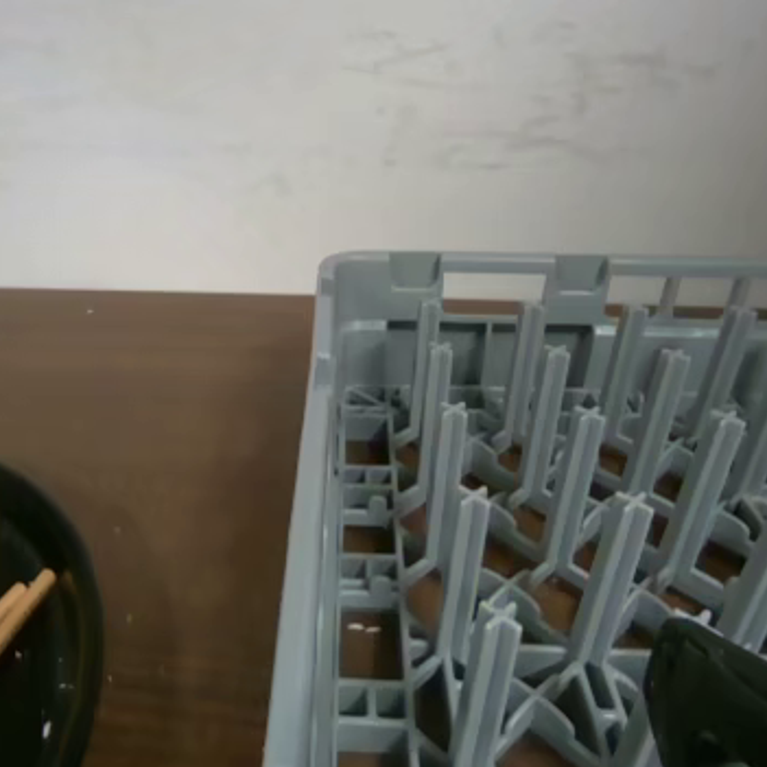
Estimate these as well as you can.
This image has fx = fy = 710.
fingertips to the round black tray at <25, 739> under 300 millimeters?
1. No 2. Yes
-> 2.
